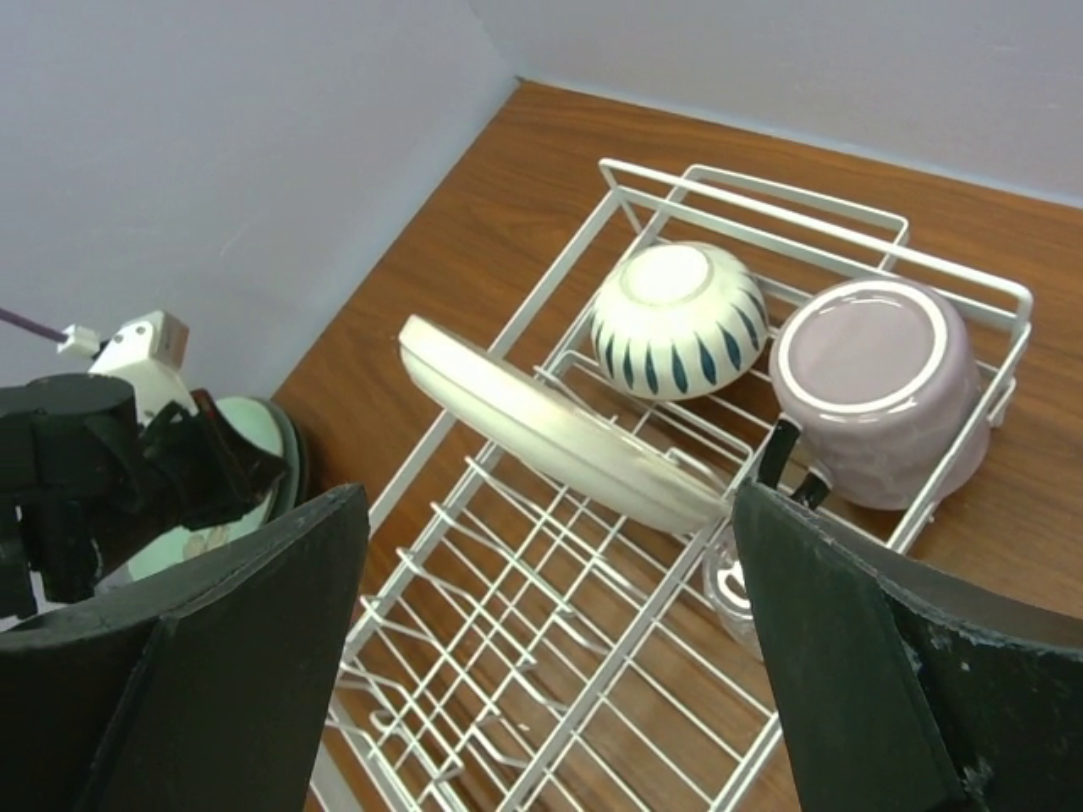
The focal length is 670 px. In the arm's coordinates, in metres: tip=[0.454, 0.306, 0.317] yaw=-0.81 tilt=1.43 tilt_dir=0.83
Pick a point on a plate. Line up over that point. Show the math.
Plate: pixel (528, 418)
Spot straight below the gripper: (784, 681)
Gap right in the image ≈ -0.046 m
Gap up in the image ≈ 0.069 m
Image right, in the arm's axes = (cos(yaw), sin(yaw)) = (cos(-0.81), sin(-0.81)) = (0.689, -0.724)
Image up, in the arm's axes = (-sin(yaw), cos(yaw)) = (0.724, 0.689)
Move = gap right × image right + gap up × image up = -0.046 × (0.689, -0.724) + 0.069 × (0.724, 0.689) = (0.018, 0.081) m
New position = tip + move = (0.454, 0.306) + (0.018, 0.081) = (0.472, 0.387) m
Distance to move = √(0.018² + 0.081²) = 0.083 m
Lined up before moving (within 0.02 m)? 0.083 ≥ 0.02, so no
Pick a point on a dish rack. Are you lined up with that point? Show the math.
Dish rack: pixel (538, 660)
Spot straight below the gripper: (784, 681)
Gap right in the image ≈ -0.157 m
Gap up in the image ≈ 0.025 m
Image right, in the arm's axes = (cos(yaw), sin(yaw)) = (cos(-0.81), sin(-0.81)) = (0.689, -0.724)
Image up, in the arm's axes = (-sin(yaw), cos(yaw)) = (0.724, 0.689)
Move = gap right × image right + gap up × image up = -0.157 × (0.689, -0.724) + 0.025 × (0.724, 0.689) = (-0.090, 0.131) m
New position = tip + move = (0.454, 0.306) + (-0.090, 0.131) = (0.364, 0.437) m
Distance to move = √((-0.090)² + 0.131²) = 0.159 m
Lined up (within 0.02 m)? 0.159 ≥ 0.02, so no
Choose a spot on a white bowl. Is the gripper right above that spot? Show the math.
White bowl: pixel (679, 330)
Spot straight below the gripper: (784, 681)
Gap right in the image ≈ -0.011 m
Gap up in the image ≈ 0.178 m
Image right, in the arm's axes = (cos(yaw), sin(yaw)) = (cos(-0.81), sin(-0.81)) = (0.689, -0.724)
Image up, in the arm's axes = (-sin(yaw), cos(yaw)) = (0.724, 0.689)
Move = gap right × image right + gap up × image up = -0.011 × (0.689, -0.724) + 0.178 × (0.724, 0.689) = (0.121, 0.131) m
New position = tip + move = (0.454, 0.306) + (0.121, 0.131) = (0.575, 0.437) m
Distance to move = √(0.121² + 0.131²) = 0.178 m
Lined up (within 0.02 m)? 0.178 ≥ 0.02, so no
